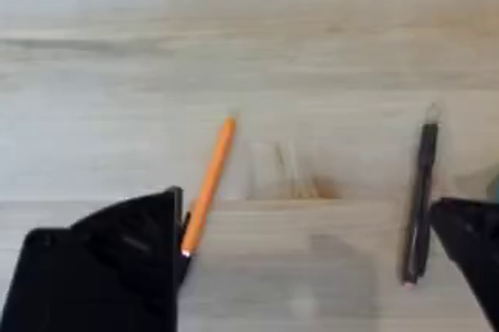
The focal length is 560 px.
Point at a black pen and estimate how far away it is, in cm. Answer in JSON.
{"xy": [417, 260], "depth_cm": 42.4}
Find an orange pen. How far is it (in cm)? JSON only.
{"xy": [222, 149], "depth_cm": 44.9}
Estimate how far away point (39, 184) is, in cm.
44.2
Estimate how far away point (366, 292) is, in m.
0.424
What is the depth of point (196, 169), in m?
0.446
